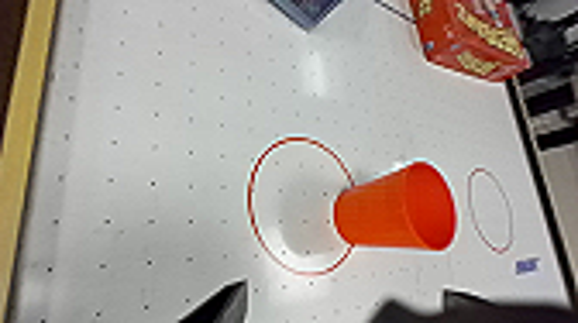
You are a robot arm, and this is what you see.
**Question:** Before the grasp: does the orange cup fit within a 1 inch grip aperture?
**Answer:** No

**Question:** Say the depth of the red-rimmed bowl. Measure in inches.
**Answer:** 10.5 inches

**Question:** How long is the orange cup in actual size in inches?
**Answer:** 3.9 inches

